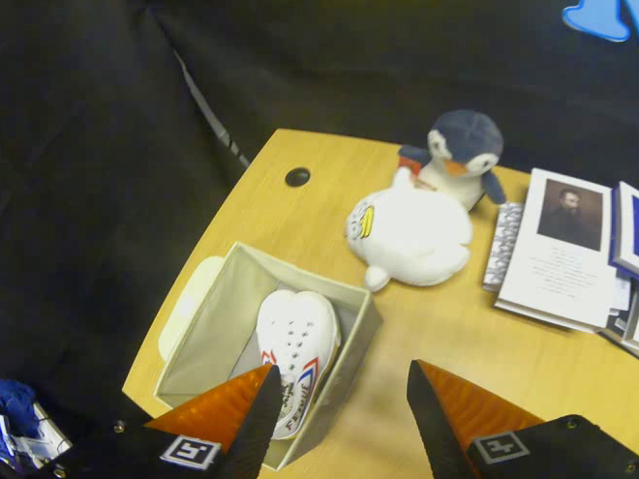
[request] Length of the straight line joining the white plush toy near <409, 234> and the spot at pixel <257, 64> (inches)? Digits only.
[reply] 22.7
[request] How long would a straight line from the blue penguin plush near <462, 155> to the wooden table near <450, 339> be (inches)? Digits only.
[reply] 11.8
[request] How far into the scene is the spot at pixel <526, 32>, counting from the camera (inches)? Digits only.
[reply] 11.5
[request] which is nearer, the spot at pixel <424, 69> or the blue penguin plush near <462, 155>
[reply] blue penguin plush near <462, 155>
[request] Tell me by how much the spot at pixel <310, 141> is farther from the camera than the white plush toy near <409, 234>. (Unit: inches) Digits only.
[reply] 13.5
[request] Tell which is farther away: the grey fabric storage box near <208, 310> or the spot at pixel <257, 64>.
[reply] spot at pixel <257, 64>
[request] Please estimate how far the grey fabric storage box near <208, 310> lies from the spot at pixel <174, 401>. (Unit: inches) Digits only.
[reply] 5.9
